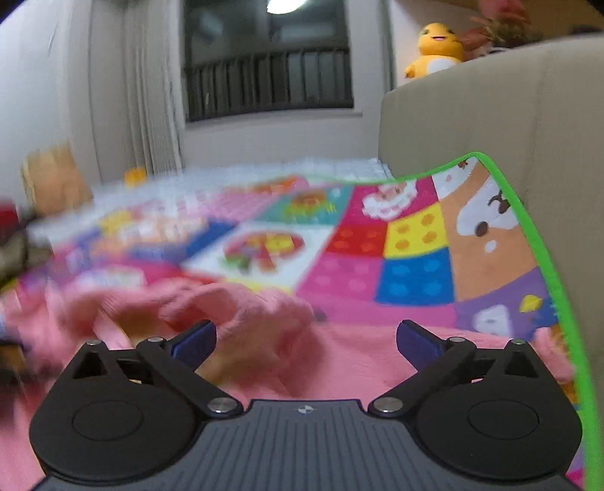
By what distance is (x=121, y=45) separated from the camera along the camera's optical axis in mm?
1532

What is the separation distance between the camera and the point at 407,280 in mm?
327

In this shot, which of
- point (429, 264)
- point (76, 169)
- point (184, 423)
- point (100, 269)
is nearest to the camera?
point (184, 423)

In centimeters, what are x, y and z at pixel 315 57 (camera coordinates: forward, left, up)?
(183.6, -7.8, 154.1)

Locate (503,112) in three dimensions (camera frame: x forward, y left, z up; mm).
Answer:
(266, -259, 184)

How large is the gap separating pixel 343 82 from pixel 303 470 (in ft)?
7.65

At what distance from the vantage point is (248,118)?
2.00 meters

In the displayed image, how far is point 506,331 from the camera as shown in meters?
0.20

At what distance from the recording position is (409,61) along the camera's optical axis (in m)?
1.02

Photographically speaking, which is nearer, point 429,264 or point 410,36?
point 429,264

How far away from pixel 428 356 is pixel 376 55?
7.235 ft

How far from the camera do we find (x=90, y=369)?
0.210 feet

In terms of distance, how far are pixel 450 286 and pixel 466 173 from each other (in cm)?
19.1

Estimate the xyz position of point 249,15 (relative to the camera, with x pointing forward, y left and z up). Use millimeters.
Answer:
(1660, 462, 1952)

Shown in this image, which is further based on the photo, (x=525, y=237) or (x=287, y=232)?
(x=287, y=232)

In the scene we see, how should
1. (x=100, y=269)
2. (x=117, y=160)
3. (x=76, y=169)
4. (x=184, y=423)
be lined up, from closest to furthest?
(x=184, y=423) → (x=100, y=269) → (x=76, y=169) → (x=117, y=160)

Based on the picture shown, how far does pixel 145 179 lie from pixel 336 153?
1.39 metres

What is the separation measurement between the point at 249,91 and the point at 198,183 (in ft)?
4.87

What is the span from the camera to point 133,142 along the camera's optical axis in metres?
1.96

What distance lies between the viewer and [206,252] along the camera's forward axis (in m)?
0.45

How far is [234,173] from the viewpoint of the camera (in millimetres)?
1050

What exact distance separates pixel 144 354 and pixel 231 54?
2476mm

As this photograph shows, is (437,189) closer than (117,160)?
Yes
